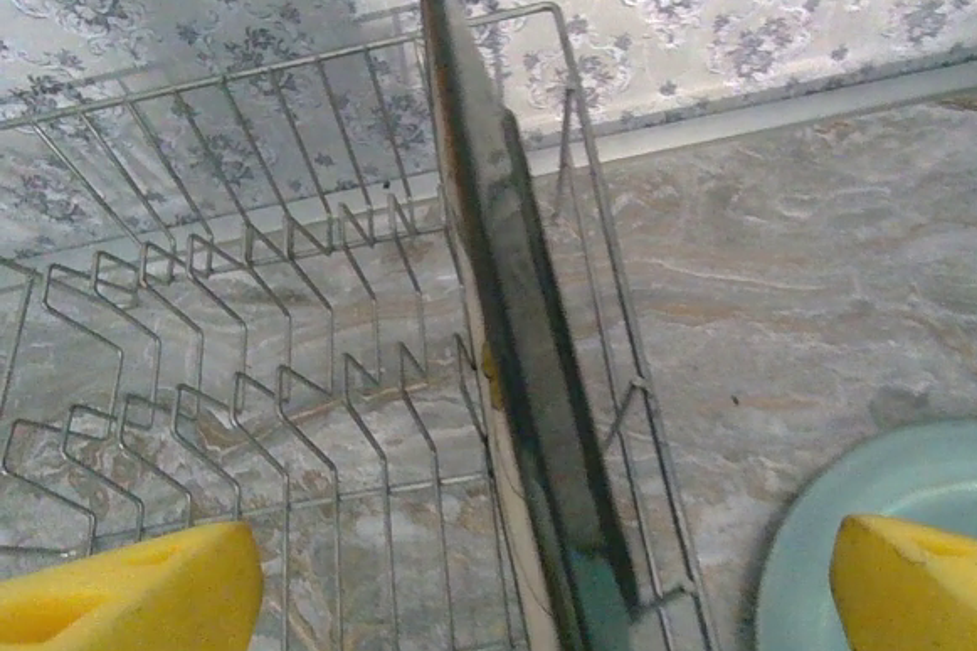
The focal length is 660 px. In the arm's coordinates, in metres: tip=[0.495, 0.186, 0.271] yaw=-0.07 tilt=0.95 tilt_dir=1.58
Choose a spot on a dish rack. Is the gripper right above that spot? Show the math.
Dish rack: at (253, 357)
Going straight down, the gripper lands at: (612, 628)
Error right in the image ≈ -0.203 m
Error up in the image ≈ 0.150 m
Image right, in the arm's axes = (cos(yaw), sin(yaw)) = (cos(-0.07), sin(-0.07)) = (0.998, -0.070)
Image up, in the arm's axes = (-sin(yaw), cos(yaw)) = (0.070, 0.998)
Move = error right × image right + error up × image up = -0.203 × (0.998, -0.070) + 0.150 × (0.070, 0.998) = (-0.192, 0.164) m
Target = tip + move = (0.495, 0.186) + (-0.192, 0.164) = (0.303, 0.350) m
Length of the move = √((-0.192)² + 0.164²) = 0.253 m
Lined up (within 0.02 m)? 0.253 ≥ 0.02, so no
